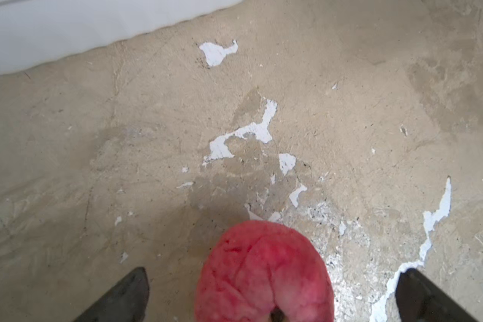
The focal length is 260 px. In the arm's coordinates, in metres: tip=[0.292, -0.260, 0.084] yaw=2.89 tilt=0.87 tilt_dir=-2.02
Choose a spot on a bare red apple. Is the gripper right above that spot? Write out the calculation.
Bare red apple: pixel (264, 299)
Spot straight below the gripper: (270, 282)
Error right in the picture: about -0.002 m
Error up in the picture: about -0.006 m
Picture right, in the arm's axes = (cos(yaw), sin(yaw)) = (cos(2.89), sin(2.89)) = (-0.969, 0.249)
Picture up, in the arm's axes = (-sin(yaw), cos(yaw)) = (-0.249, -0.969)
Move = error right * picture right + error up * picture up = -0.002 * (-0.969, 0.249) + (-0.006) * (-0.249, -0.969) = (0.003, 0.005) m
New position = tip + move = (0.292, -0.260) + (0.003, 0.005) = (0.295, -0.255) m
Distance to move = sqrt(0.003^2 + 0.005^2) = 0.006 m
Lined up (within 0.02 m)? 0.006 < 0.02, so yes
